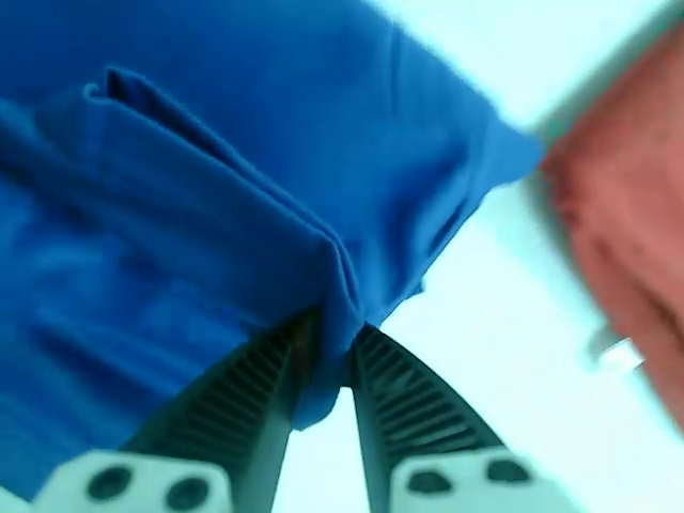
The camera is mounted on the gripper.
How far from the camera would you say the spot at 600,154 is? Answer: ~172 mm.
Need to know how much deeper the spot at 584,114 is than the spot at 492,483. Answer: ~119 mm.
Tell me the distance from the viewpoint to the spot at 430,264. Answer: ~181 mm.
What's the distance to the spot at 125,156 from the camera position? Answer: ~156 mm.
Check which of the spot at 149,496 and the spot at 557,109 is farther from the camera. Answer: The spot at 557,109.
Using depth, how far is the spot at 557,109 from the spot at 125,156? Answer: ~162 mm.
